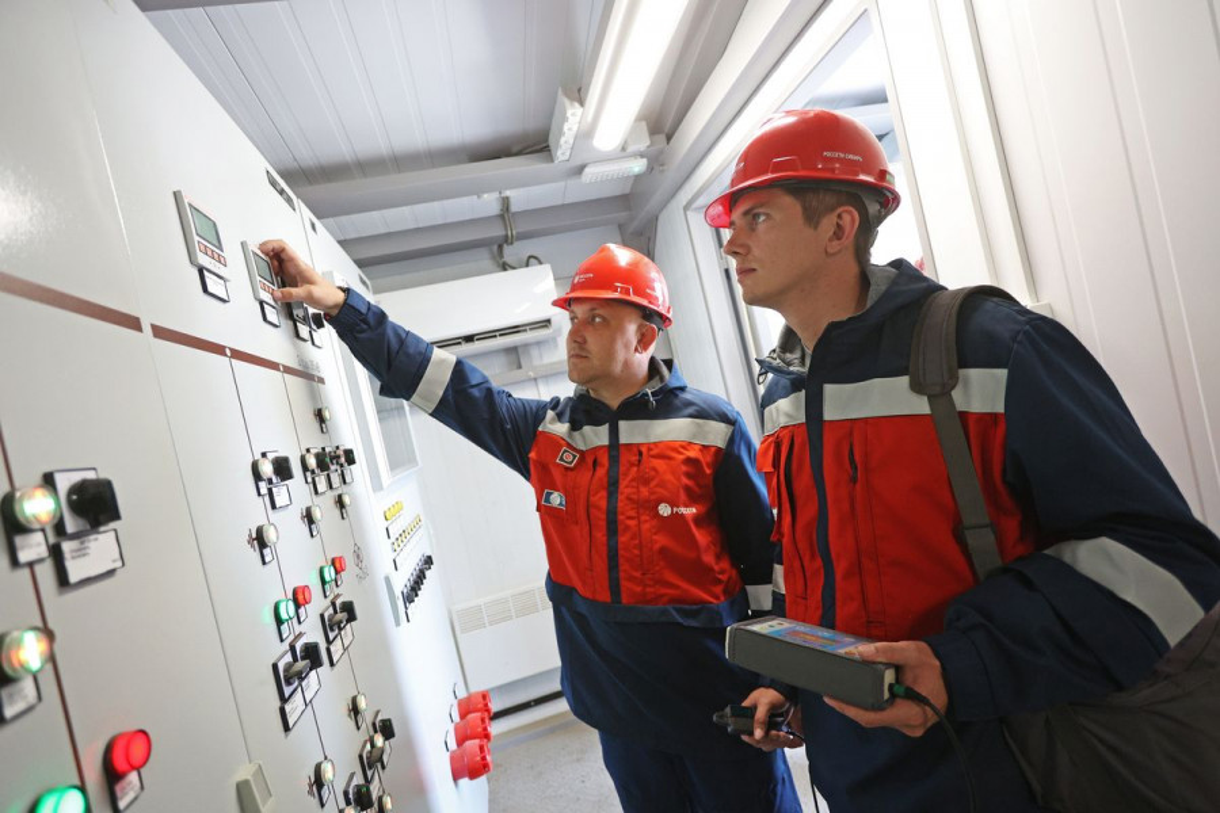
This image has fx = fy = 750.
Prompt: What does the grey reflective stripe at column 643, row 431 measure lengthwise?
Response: roughly 41.5 cm

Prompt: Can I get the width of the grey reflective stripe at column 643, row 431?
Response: roughly 4.6 cm

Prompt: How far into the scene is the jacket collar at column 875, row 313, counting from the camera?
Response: roughly 101.8 cm

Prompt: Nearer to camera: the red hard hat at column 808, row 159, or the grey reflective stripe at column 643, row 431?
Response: the red hard hat

